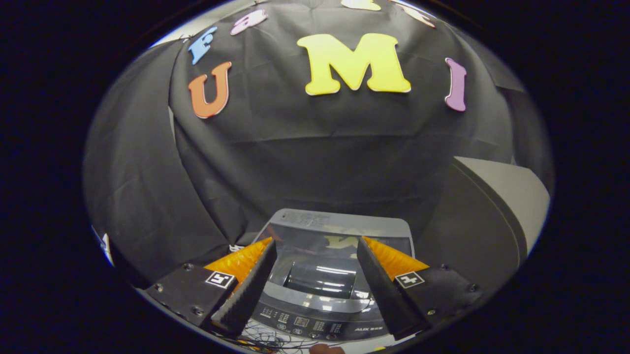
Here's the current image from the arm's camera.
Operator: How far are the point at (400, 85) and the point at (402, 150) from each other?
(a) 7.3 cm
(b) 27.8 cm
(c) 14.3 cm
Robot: b
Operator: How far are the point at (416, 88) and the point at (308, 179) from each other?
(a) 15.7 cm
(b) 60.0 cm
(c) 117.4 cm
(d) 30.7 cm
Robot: b
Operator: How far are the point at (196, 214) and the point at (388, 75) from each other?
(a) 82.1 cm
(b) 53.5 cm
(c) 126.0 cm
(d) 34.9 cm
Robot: c
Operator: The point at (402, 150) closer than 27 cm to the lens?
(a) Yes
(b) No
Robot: b
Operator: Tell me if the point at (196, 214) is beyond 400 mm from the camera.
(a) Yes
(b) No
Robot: a
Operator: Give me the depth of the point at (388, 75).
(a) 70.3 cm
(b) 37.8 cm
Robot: b
